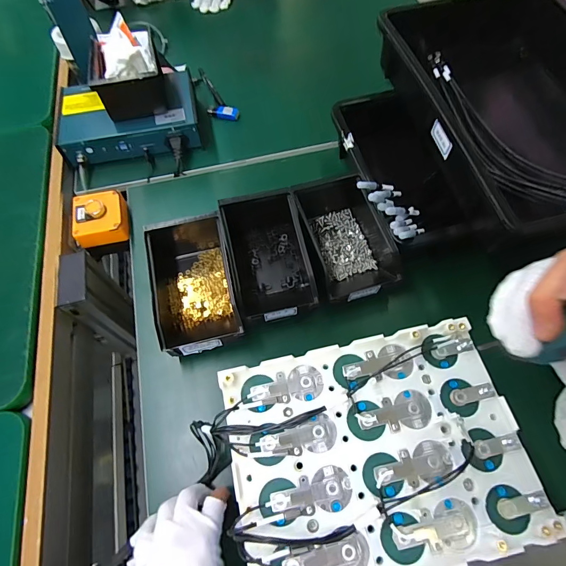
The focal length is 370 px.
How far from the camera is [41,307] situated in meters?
0.488

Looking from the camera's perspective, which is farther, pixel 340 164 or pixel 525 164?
pixel 340 164

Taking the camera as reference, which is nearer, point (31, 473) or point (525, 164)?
point (31, 473)

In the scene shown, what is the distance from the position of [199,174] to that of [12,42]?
1.391 metres

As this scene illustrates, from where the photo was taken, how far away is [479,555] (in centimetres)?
26.0

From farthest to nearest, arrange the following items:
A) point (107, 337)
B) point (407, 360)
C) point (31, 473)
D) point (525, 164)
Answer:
1. point (107, 337)
2. point (525, 164)
3. point (31, 473)
4. point (407, 360)

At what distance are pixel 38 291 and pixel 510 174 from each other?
2.141 feet

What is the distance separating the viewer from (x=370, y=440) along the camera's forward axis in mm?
304

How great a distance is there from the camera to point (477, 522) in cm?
27.7

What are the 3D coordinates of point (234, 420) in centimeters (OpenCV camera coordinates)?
(-4.2, 11.8, 31.5)

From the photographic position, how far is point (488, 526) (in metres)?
0.274

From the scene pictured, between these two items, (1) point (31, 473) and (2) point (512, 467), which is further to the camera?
(1) point (31, 473)

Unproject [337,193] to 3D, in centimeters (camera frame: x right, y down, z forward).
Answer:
(8.8, -14.6, 59.8)

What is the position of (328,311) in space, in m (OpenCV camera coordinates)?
(0.064, 0.040, 0.510)

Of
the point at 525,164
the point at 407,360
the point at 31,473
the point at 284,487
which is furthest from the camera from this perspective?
the point at 525,164

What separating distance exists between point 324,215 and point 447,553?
0.440 meters

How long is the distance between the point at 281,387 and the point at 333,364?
52 millimetres

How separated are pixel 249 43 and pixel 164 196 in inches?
21.55

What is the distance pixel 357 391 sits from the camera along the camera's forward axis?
12.60 inches

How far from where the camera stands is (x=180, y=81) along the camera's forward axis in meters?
0.661

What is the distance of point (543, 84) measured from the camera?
615 mm

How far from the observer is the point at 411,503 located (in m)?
0.282

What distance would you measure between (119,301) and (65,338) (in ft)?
0.366
